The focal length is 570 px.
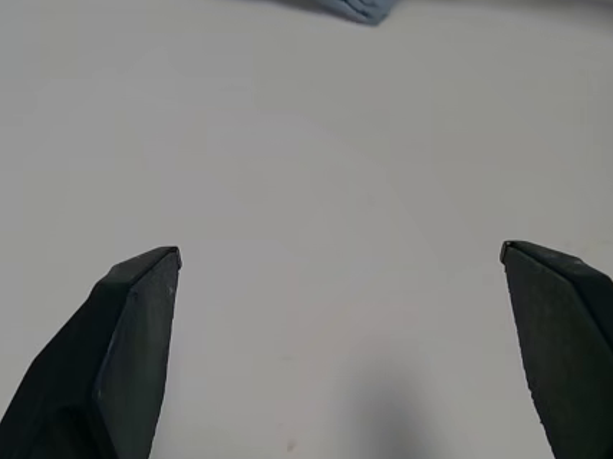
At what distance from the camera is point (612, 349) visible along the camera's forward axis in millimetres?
83

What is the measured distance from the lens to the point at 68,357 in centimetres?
8.3

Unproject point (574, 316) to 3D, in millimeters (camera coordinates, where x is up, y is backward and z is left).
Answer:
(-14, -93, -44)

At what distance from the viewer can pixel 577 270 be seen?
10.2 centimetres

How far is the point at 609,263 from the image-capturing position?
22.4cm

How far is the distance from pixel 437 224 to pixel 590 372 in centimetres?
14.5

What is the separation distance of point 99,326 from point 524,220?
19.5cm

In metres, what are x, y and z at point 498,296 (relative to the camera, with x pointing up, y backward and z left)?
(-0.024, -0.204, -0.069)

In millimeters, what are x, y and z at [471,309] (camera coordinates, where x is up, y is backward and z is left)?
(-28, -199, -58)

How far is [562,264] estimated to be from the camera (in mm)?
106

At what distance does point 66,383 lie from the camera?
78mm

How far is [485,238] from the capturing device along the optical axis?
22.6 cm

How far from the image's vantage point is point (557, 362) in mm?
97

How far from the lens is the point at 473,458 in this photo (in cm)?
15.7

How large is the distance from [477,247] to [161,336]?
0.15 meters

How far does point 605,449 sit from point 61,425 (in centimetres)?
7.7
